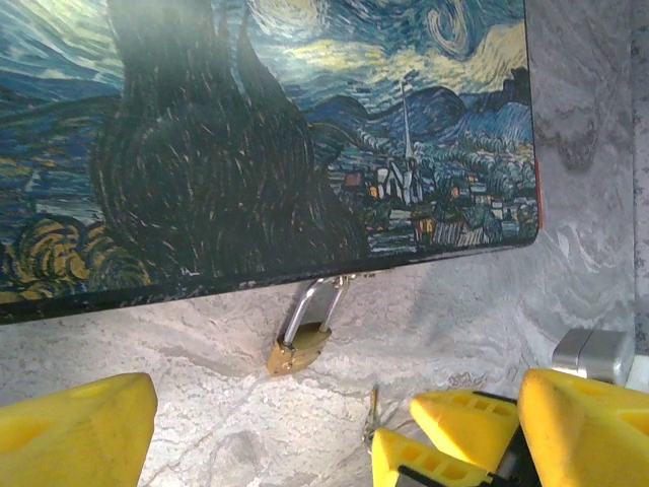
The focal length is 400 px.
Question: depth from camera for the point at (98,72)
In cm, please. Digits only.
Answer: 9.1

Question: depth from camera for the point at (300,458)
In cm, please. Digits only.
Answer: 22.0

Question: depth from camera for the point at (598,47)
In cm, please. Digits only.
Answer: 50.4

Question: depth from camera for the point at (67,160)
In cm, please. Digits only.
Answer: 8.6

Question: depth from camera for the point at (332,175)
In cm, please. Digits only.
Answer: 13.1

Question: depth from camera for the point at (437,143)
In cm, please. Digits only.
Answer: 16.4

Question: Say whether the point at (142,465) is located less than 6.5 cm from the camera that shot this.
Answer: no

